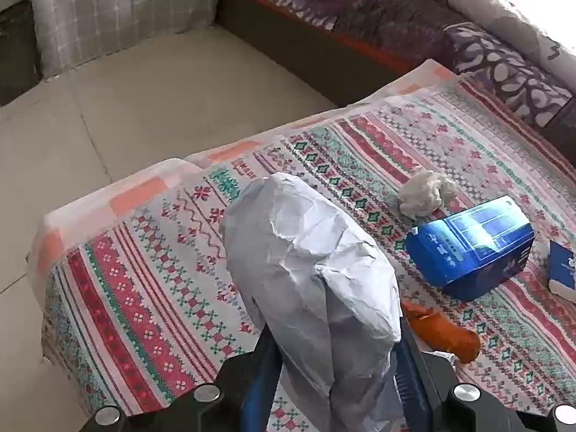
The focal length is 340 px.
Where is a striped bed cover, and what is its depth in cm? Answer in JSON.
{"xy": [149, 293], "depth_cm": 22.6}
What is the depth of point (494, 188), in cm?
38.5
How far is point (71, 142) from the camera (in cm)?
60.3
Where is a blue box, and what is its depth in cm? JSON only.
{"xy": [472, 249], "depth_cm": 28.0}
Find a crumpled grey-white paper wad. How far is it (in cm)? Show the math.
Location: (311, 277)
Opposite edges: (272, 335), (395, 276)
Apparent size = sqrt((395 - 272)**2 + (335 - 276)**2) = 136 px
Actual size ~ 4.1 cm
Distance = focal length * actual size / apparent size = 340 * 4.1 / 136 = 10.2 cm
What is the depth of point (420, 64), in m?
0.587
